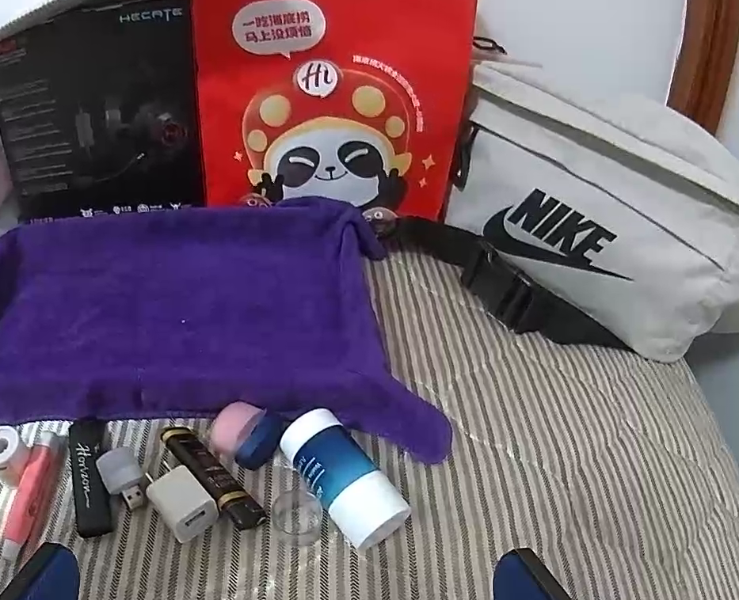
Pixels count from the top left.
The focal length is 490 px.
So how far away from us is the black-gold tube at (211, 478) in this picture? In inches, please. No need to be exact.
~9 in
Find the distance between the pink highlighter at (33, 494) and the camera. In inches, please. No need to be exact.
~8 in
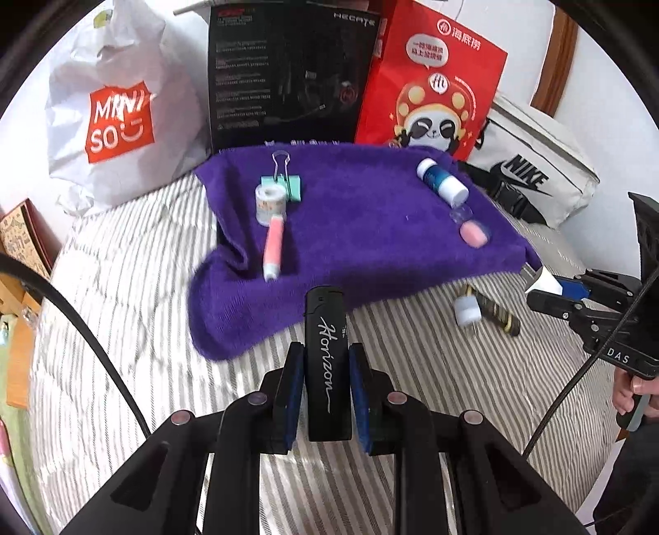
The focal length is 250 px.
So how far away from us is the black box at (288, 78) in this picture? In inches, please. No need to be exact.
~9 in
Find the distance between the blue-and-white bottle at (442, 178) and the camera. In inches, please. No need to be exact.
~12 in
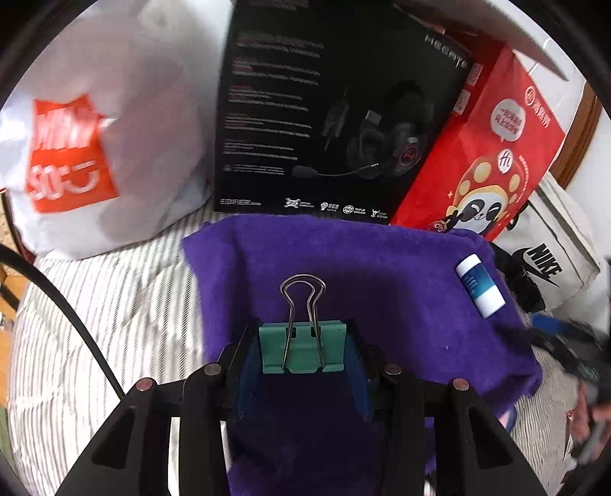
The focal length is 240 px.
So how far away from us is the spot at (295, 458) in this picture? In inches, please. No need to be exact.
~4 in
Find the distance between the black headset box at (325, 115) and the camera. In inches, please. No need to be exact.
~6 in
